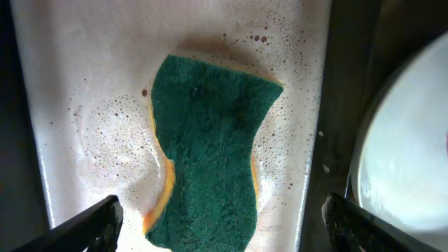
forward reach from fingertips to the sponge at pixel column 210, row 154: 0.033 metres
